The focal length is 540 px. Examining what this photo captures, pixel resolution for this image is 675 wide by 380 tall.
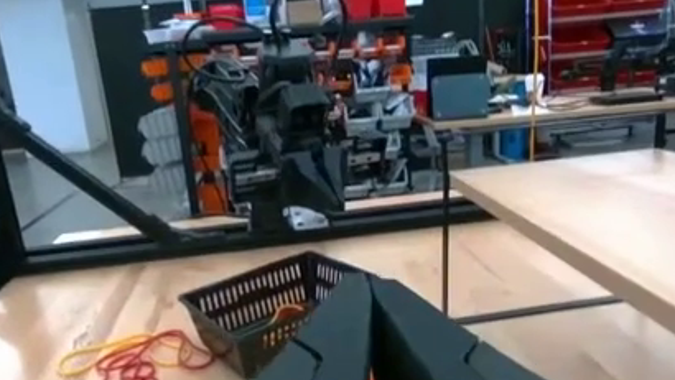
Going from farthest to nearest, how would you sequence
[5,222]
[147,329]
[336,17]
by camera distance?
[336,17], [5,222], [147,329]

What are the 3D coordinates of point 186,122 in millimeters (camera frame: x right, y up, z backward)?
(-742, 330, -2585)

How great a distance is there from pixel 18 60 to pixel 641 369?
4.46 meters

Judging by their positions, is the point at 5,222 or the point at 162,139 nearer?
the point at 5,222

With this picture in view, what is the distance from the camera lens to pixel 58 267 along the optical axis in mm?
712

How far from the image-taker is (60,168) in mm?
698

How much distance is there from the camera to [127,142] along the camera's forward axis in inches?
149.55

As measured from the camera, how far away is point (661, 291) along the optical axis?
0.748 ft

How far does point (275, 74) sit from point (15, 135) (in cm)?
35.9

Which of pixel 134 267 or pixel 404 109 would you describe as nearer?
pixel 134 267

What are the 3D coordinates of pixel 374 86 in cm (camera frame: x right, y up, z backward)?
(15.7, 44.9, -233.2)

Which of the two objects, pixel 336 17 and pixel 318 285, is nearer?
pixel 318 285

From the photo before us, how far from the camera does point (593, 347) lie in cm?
44.9

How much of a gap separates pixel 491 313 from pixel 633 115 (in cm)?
219.8

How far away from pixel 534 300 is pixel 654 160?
0.18 m

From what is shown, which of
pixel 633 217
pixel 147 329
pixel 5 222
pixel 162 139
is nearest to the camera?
pixel 633 217

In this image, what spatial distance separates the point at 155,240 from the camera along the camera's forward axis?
0.73 metres

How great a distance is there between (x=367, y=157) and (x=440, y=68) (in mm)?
1807

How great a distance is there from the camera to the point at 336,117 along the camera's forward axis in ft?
2.01

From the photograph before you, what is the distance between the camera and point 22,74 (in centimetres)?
387.3

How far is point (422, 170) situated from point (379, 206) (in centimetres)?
192.7

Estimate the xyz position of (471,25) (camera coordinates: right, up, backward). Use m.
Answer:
(0.978, 1.206, -3.973)

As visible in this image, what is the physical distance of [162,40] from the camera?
98.21 inches
